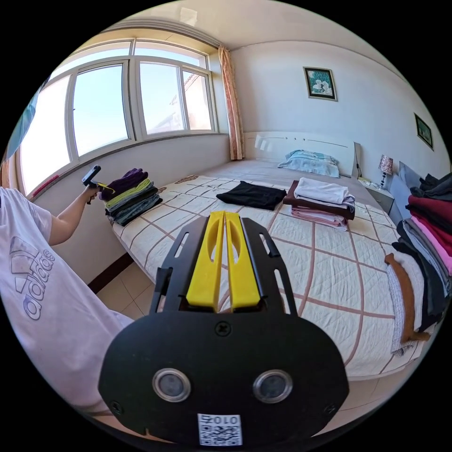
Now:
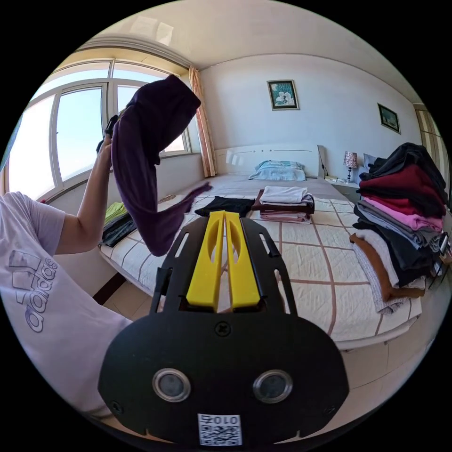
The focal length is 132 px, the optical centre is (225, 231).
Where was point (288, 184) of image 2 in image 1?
[324, 179]
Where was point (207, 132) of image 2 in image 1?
[237, 112]
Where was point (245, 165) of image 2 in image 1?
[274, 152]
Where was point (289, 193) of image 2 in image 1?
[328, 190]
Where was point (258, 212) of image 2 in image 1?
[289, 206]
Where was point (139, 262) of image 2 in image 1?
[147, 248]
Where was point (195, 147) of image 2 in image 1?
[222, 127]
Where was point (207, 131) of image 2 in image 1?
[237, 112]
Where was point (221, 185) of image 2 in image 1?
[248, 170]
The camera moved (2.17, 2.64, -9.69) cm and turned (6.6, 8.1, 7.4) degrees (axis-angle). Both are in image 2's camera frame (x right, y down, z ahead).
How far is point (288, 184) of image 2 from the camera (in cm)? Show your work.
Same point in image 1: (324, 179)
Lens distortion: too large to triangulate
Depth by eye ≈ 139.6 cm
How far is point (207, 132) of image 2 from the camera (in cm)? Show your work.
Same point in image 1: (237, 112)
Lens distortion: too large to triangulate
Depth by eye ≈ 187.0 cm
